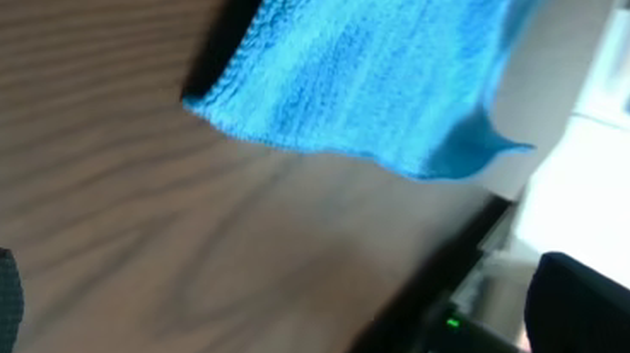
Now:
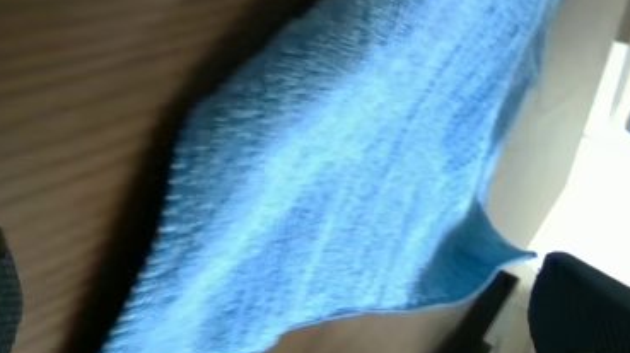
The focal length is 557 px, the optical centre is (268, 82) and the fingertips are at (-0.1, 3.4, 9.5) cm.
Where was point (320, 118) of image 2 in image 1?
out of view
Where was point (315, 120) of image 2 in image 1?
out of view
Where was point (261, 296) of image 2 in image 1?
[316, 97]
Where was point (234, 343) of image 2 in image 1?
[294, 131]
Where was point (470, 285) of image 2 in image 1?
[472, 167]
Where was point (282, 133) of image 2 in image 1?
out of view
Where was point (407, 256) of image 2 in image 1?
[421, 129]
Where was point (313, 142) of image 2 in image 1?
out of view
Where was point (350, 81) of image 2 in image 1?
out of view
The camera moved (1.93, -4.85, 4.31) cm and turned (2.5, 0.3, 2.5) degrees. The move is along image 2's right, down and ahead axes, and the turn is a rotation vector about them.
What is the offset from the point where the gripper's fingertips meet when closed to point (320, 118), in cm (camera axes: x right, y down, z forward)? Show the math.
Same point in image 1: out of view, so can't triangulate
Depth ≈ 14.2 cm
Right of the camera = (x - centre x) × depth / focal length = (320 - 268) × 14.2 / 557 = 1.3 cm
Down from the camera = (y - centre y) × depth / focal length = (118 - 82) × 14.2 / 557 = 0.9 cm
Offset = (right, down, depth) - fingertips = (1.3, 0.9, 14.2) - (-0.1, 3.4, 9.5) = (1.4, -2.5, 4.7) cm
Between the fingers? no
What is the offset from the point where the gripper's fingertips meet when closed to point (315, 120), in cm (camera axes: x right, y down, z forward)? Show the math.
Same point in image 1: out of view, so can't triangulate
Depth ≈ 14.0 cm
Right of the camera = (x - centre x) × depth / focal length = (315 - 268) × 14.0 / 557 = 1.2 cm
Down from the camera = (y - centre y) × depth / focal length = (120 - 82) × 14.0 / 557 = 1.0 cm
Offset = (right, down, depth) - fingertips = (1.2, 1.0, 14.0) - (-0.1, 3.4, 9.5) = (1.3, -2.4, 4.5) cm
Between the fingers? no
